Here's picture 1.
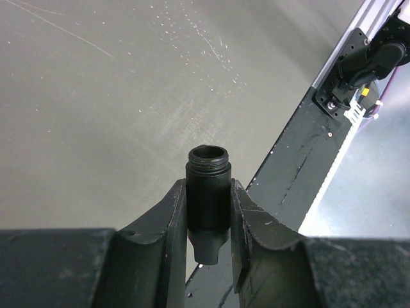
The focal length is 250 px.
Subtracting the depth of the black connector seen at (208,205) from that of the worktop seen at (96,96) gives 188 mm.
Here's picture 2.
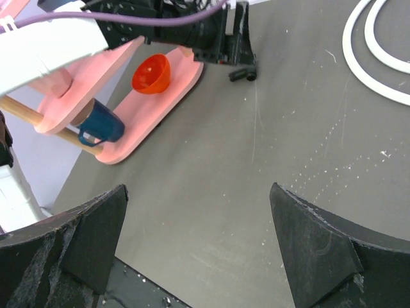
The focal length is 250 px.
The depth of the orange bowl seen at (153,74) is 642 mm.
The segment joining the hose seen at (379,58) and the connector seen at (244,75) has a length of 244 mm.
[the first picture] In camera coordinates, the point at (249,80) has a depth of 400 mm.
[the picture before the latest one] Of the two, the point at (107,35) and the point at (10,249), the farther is the point at (107,35).
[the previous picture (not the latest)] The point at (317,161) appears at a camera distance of 442 mm.
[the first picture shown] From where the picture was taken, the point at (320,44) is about 464 mm away.
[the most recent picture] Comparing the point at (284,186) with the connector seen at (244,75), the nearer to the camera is the point at (284,186).
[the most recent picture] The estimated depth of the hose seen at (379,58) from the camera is 415 mm.
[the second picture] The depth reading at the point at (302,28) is 538 mm.
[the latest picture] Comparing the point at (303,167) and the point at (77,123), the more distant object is the point at (77,123).
